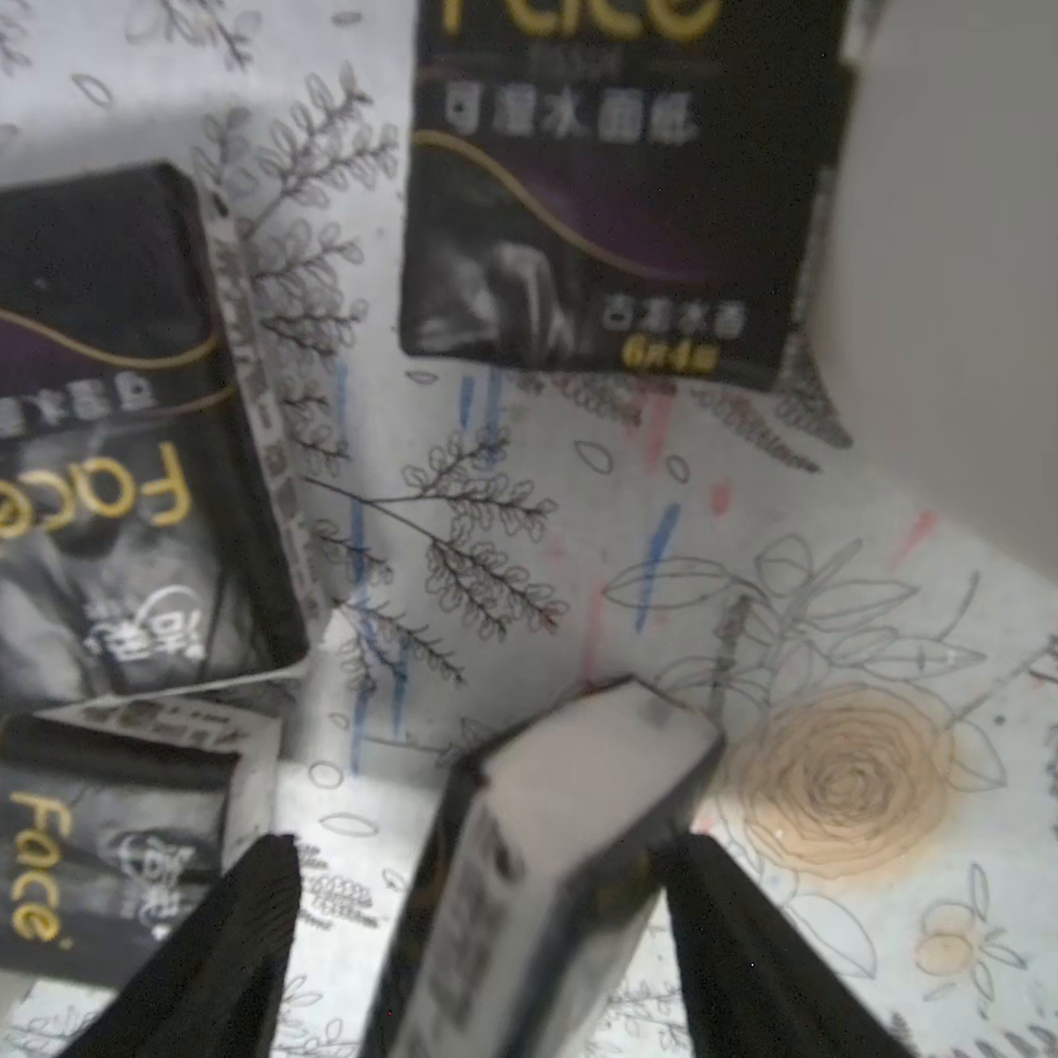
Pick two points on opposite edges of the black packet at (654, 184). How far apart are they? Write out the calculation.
Actual size ≈ 4.4 cm
Endpoints: (410, 169), (830, 196)
Size in the image = √((830 - 410)² + (196 - 169)²) = 421 px
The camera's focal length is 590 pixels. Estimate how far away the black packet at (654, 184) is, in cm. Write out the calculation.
Distance from the camera = focal length · actual size / size in the image = 590 · 4.4 / 421 = 6.2 cm
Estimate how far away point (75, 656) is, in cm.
8.1
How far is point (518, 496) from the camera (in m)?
0.10
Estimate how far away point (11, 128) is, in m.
0.09
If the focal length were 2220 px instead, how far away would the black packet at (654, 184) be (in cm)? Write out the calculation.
Distance from the camera = focal length · actual size / size in the image = 2220 · 4.4 / 421 = 23.2 cm
